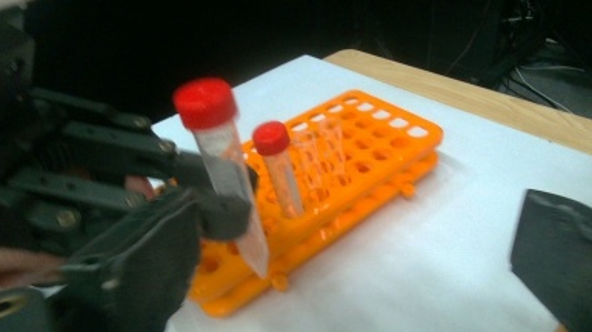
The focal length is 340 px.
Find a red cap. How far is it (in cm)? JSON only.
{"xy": [202, 99], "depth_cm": 11.9}
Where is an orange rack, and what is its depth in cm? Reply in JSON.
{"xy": [374, 156], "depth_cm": 28.2}
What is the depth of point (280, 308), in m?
0.242
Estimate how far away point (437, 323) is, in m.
0.218
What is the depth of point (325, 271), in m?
0.259
